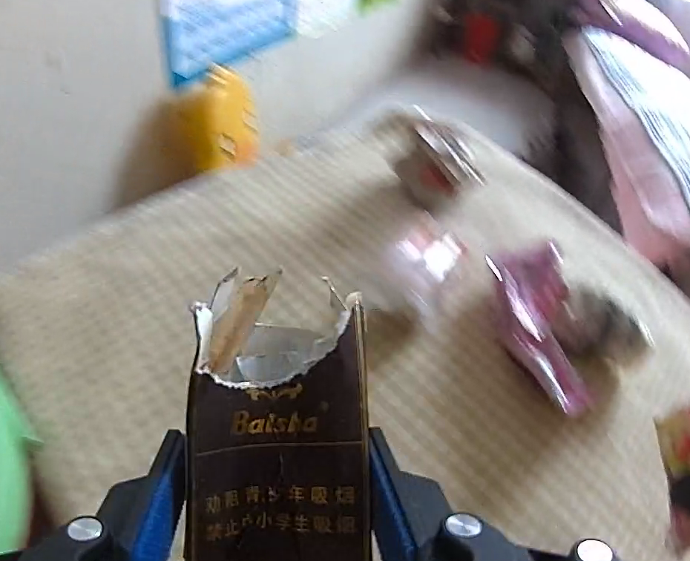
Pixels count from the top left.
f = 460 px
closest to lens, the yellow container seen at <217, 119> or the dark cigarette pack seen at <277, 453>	The dark cigarette pack.
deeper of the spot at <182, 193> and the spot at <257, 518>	The spot at <182, 193>.
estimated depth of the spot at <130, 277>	29.9 cm.
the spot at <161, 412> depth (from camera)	23.5 cm.
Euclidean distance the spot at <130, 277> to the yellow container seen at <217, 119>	42.0 cm.
